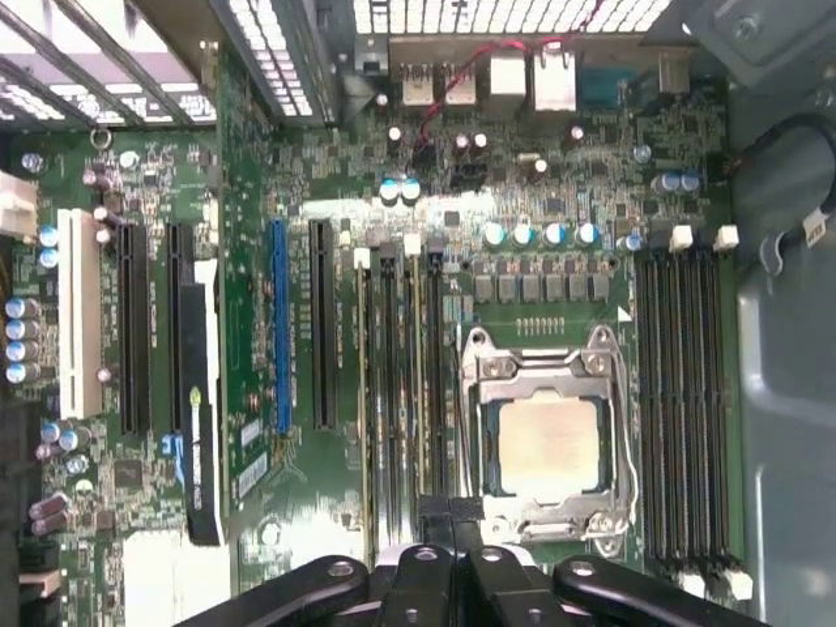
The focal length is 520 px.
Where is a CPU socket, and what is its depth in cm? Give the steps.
Location: (553, 476)
Edge pixels: (548, 349), (548, 541)
Apparent span = 541 - 349 = 192 px
True span ≈ 8.4 cm
Depth = focal length · true span / apparent span = 520 · 8.4 / 192 = 22.8 cm
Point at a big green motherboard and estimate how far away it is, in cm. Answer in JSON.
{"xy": [346, 323], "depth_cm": 22.8}
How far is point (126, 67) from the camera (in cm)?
17.6
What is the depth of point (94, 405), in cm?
21.6
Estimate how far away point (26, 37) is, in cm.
15.8
